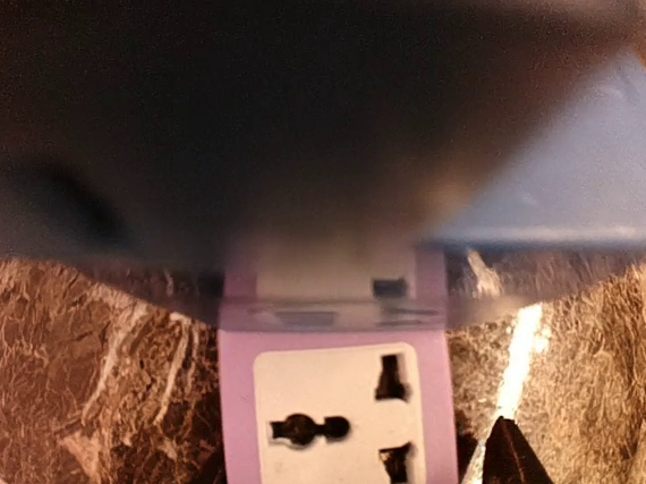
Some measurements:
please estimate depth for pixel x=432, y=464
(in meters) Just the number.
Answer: 0.071
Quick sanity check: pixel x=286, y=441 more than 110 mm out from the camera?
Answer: No.
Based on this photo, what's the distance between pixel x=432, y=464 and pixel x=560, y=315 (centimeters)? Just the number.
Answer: 7.5
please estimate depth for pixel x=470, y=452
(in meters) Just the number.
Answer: 0.098
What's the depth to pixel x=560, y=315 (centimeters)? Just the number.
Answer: 11.4
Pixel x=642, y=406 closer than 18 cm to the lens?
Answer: Yes.
